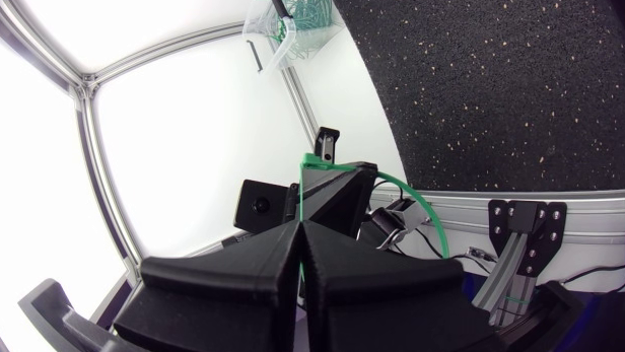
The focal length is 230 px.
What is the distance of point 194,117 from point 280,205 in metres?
0.598

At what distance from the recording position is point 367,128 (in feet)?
1.938

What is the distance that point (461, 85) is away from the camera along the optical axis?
30.6 cm

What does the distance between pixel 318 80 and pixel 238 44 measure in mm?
349

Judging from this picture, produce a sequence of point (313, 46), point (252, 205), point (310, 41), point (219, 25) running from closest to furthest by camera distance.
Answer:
point (252, 205) < point (310, 41) < point (313, 46) < point (219, 25)

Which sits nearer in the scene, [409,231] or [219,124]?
[409,231]

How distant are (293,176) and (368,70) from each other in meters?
0.473

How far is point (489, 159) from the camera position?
0.312 metres

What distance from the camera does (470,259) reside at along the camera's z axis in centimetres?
42.3

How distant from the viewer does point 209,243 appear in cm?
70.6

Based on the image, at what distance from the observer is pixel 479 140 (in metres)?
0.318

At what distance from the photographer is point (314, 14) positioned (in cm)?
46.7

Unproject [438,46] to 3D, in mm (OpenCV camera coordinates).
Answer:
(218, -217, 303)

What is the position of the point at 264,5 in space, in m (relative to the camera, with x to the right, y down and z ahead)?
(-0.124, -0.450, 0.479)

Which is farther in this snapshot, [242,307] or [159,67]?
[159,67]

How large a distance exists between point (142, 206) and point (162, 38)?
57.6 cm

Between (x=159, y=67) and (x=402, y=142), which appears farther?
(x=159, y=67)

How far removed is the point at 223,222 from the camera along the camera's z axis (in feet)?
2.386

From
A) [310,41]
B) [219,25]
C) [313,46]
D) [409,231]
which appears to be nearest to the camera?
[409,231]

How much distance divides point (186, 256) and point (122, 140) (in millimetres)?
450

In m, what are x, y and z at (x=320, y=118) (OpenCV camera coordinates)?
(0.027, -0.199, 0.780)

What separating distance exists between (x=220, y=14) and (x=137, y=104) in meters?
0.421

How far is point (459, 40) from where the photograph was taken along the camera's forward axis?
0.870ft
